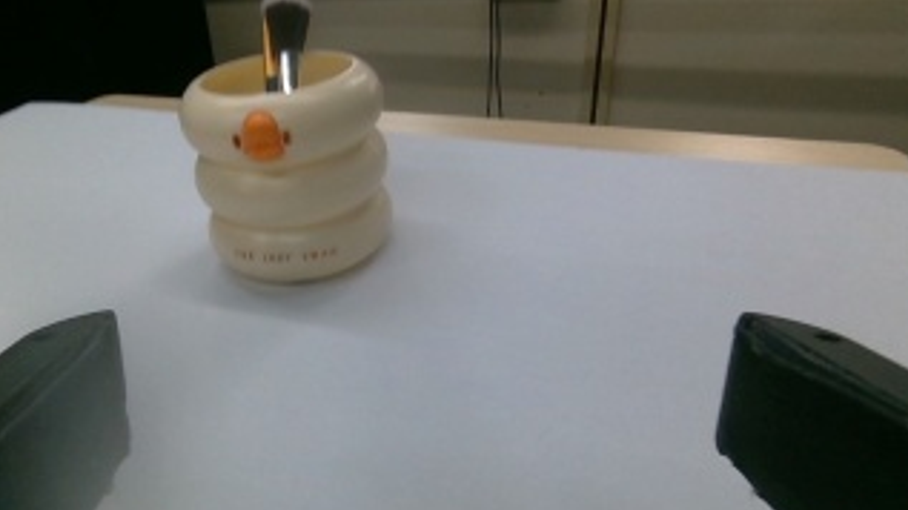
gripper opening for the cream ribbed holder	10 cm.
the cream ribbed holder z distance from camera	28 cm.
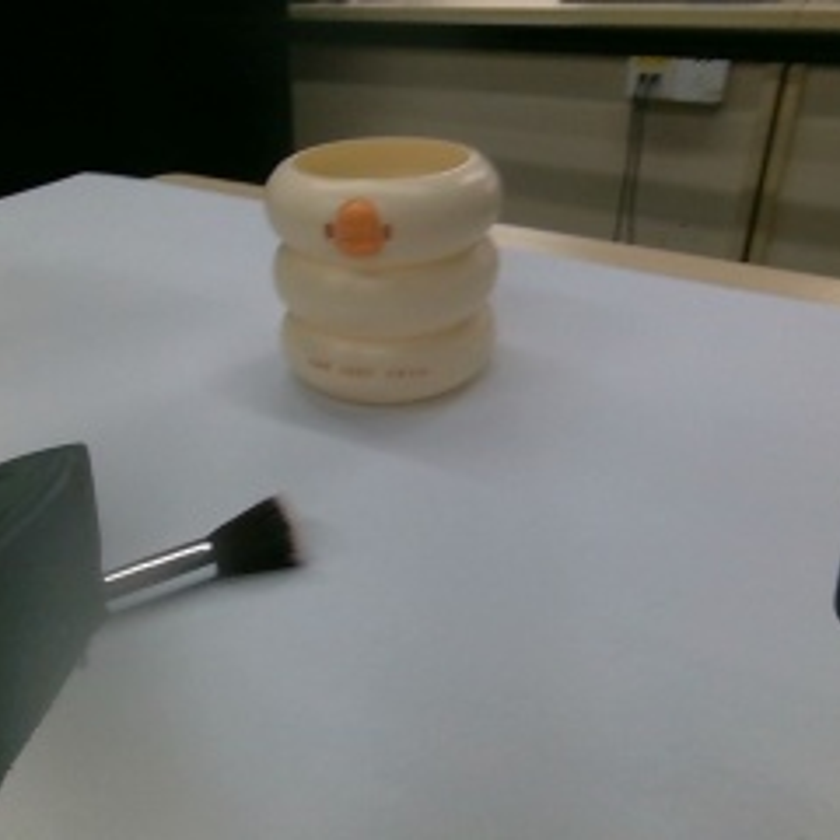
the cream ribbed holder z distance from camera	29 cm.
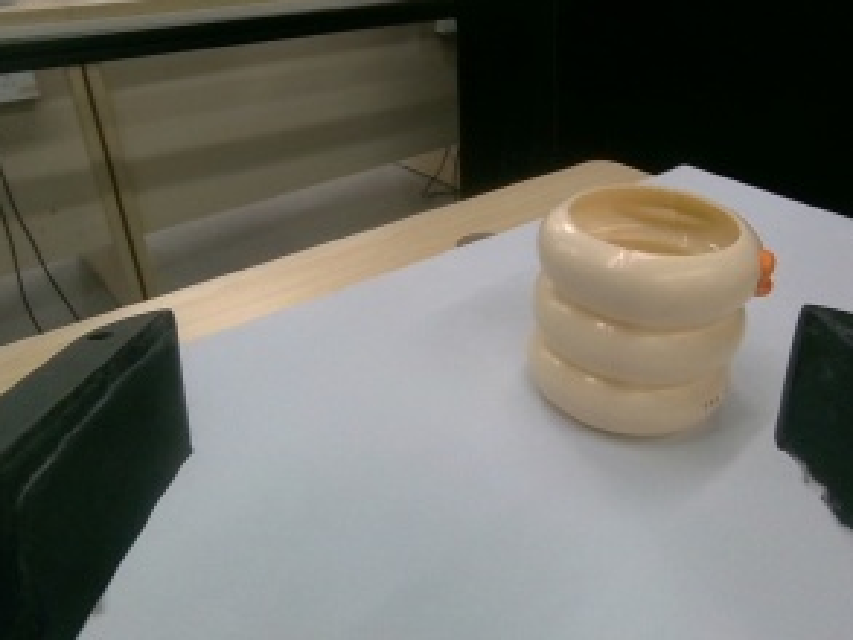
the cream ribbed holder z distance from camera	26 cm.
